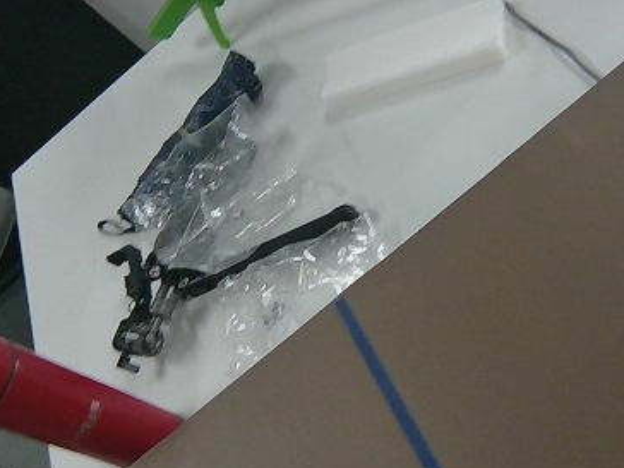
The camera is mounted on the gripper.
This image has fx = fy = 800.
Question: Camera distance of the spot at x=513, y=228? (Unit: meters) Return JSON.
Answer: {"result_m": 0.476}

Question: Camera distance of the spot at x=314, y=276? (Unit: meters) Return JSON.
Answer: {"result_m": 0.682}

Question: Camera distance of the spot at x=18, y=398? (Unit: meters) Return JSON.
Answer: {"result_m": 0.564}

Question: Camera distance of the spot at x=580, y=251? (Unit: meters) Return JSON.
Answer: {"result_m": 0.443}

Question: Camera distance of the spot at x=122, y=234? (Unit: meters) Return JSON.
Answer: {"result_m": 0.868}

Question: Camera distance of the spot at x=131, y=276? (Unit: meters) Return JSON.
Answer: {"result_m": 0.756}

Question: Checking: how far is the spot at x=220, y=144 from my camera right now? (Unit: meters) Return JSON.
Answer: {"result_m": 0.818}

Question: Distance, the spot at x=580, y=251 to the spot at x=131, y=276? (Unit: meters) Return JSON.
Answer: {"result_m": 0.447}

